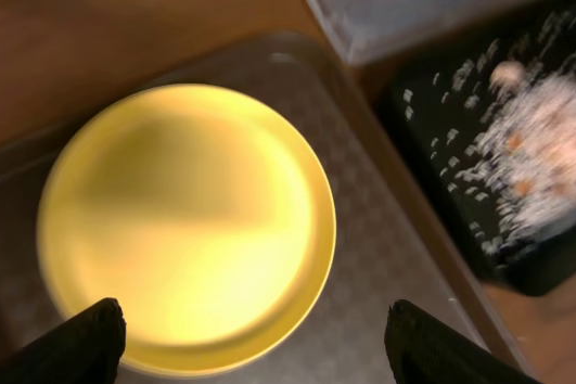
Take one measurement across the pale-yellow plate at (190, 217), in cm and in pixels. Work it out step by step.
Physical size ≈ 19.5 cm
Edges: (72, 137), (303, 319)
Size in pixels = √((303 − 72)² + (319 − 137)²) = 294 px
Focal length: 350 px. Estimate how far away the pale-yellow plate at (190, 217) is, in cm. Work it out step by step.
Depth = focal length × physical size / size in pixels = 350 × 19.5 / 294 = 23.2 cm
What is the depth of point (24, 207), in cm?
23.2
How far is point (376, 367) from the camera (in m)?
0.244
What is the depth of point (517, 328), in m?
0.269
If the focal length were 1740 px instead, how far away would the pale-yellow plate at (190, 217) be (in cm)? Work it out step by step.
Depth = focal length × physical size / size in pixels = 1740 × 19.5 / 294 = 115.4 cm
